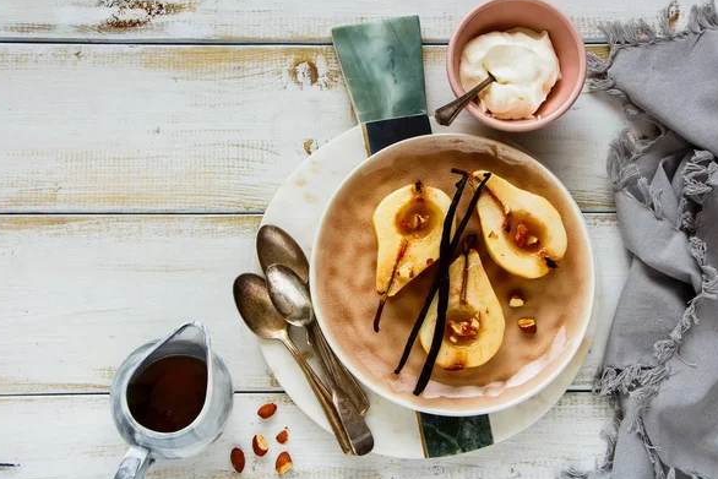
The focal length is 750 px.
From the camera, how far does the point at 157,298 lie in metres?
0.90

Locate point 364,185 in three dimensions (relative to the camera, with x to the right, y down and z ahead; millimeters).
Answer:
(6, -62, 856)

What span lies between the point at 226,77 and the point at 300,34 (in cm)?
11

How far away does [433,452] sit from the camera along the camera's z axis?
0.86 meters

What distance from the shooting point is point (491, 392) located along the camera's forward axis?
845mm

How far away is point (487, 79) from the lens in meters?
0.82

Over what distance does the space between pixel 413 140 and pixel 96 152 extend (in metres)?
0.39

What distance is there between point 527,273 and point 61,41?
2.06 ft

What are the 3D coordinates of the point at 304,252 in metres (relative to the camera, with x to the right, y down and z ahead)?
(-0.06, 0.02, 0.87)

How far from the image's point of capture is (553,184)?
2.72 ft

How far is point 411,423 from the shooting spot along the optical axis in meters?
0.87

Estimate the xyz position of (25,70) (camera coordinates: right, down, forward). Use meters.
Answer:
(-0.41, -0.21, 0.92)

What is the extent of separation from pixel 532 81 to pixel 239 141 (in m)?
0.35

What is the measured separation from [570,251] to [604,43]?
10.7 inches

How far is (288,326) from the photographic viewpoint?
2.85 ft

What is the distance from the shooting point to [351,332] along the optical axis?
862mm

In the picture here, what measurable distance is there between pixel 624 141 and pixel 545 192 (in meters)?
0.13

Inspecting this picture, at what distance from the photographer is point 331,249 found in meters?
0.86
